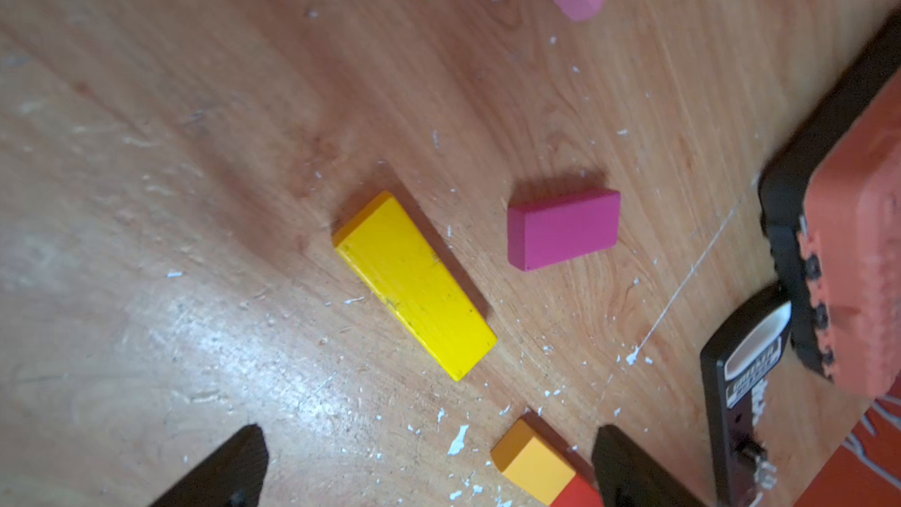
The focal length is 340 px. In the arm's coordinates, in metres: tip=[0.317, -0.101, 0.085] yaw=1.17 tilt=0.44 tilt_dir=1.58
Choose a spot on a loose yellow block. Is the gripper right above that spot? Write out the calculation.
Loose yellow block: pixel (415, 285)
Going straight down, the gripper lands at: (367, 325)
Offset right in the picture ≈ 0.019 m
Offset up in the picture ≈ 0.021 m
Picture right, in the arm's axes = (cos(yaw), sin(yaw)) = (cos(1.17), sin(1.17)) = (0.390, 0.921)
Picture up, in the arm's axes = (-sin(yaw), cos(yaw)) = (-0.921, 0.390)
Move = offset right × picture right + offset up × picture up = 0.019 × (0.390, 0.921) + 0.021 × (-0.921, 0.390) = (-0.012, 0.026) m
Goal = tip + move = (0.317, -0.101) + (-0.012, 0.026) = (0.305, -0.075) m
Length of the move = √((-0.012)² + 0.026²) = 0.029 m
Lined up (within 0.02 m)? 0.029 ≥ 0.02, so no
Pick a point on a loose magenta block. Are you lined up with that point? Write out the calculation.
Loose magenta block: pixel (561, 228)
Going straight down, the gripper lands at: (367, 325)
Offset right in the picture ≈ 0.095 m
Offset up in the picture ≈ 0.038 m
Picture right, in the arm's axes = (cos(yaw), sin(yaw)) = (cos(1.17), sin(1.17)) = (0.390, 0.921)
Picture up, in the arm's axes = (-sin(yaw), cos(yaw)) = (-0.921, 0.390)
Move = offset right × picture right + offset up × picture up = 0.095 × (0.390, 0.921) + 0.038 × (-0.921, 0.390) = (0.002, 0.102) m
Goal = tip + move = (0.317, -0.101) + (0.002, 0.102) = (0.319, 0.001) m
Length of the move = √(0.002² + 0.102²) = 0.102 m
Lined up (within 0.02 m)? 0.102 ≥ 0.02, so no
